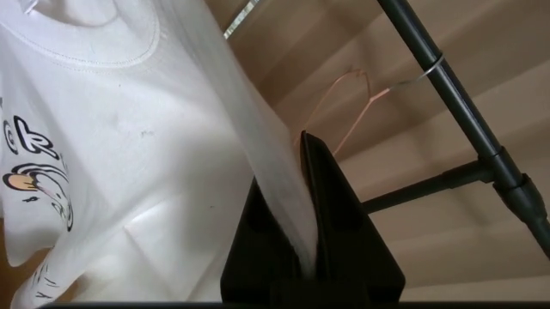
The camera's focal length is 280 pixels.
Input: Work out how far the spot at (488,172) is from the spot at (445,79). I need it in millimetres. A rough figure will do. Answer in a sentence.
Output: The real-world distance between the spot at (488,172) and the spot at (445,79) is approximately 108mm.
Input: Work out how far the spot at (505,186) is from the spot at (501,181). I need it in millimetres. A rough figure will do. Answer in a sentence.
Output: The real-world distance between the spot at (505,186) and the spot at (501,181) is approximately 7mm.
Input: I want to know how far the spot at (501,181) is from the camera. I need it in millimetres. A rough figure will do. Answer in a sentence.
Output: The photo places the spot at (501,181) at a depth of 277mm.
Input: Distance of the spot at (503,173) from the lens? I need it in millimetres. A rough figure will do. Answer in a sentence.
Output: The range from the camera to the spot at (503,173) is 274mm.
